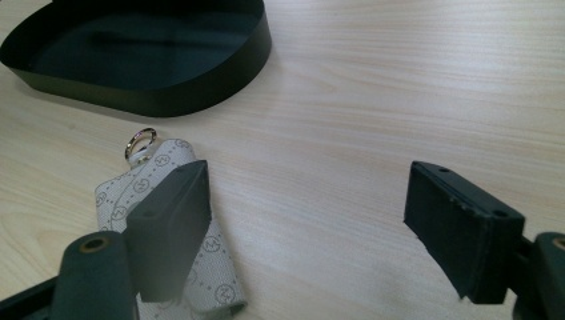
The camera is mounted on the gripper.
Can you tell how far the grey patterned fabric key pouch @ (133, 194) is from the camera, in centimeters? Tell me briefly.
The range from the camera to the grey patterned fabric key pouch @ (133, 194) is 15.6 cm.
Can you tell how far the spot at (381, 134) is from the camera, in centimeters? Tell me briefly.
The range from the camera to the spot at (381, 134) is 18.3 cm.
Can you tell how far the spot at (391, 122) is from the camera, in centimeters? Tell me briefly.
The range from the camera to the spot at (391, 122) is 18.7 cm.
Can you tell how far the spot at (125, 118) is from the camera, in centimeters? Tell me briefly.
The range from the camera to the spot at (125, 118) is 23.8 cm.
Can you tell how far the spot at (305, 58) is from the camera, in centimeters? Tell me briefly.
The range from the camera to the spot at (305, 58) is 24.0 cm.
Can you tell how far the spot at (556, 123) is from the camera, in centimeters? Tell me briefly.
The range from the camera to the spot at (556, 123) is 16.5 cm.
